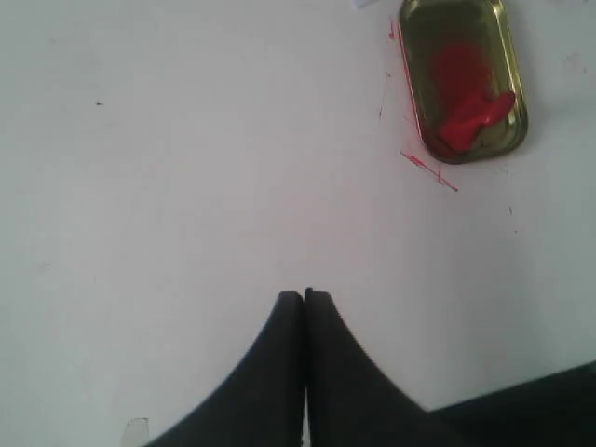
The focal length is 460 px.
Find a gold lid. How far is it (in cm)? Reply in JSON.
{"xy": [428, 47], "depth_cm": 33.8}
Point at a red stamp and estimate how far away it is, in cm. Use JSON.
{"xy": [475, 115], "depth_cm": 30.9}
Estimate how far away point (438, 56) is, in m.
0.338
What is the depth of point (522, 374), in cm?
32.9
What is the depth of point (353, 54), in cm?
33.4
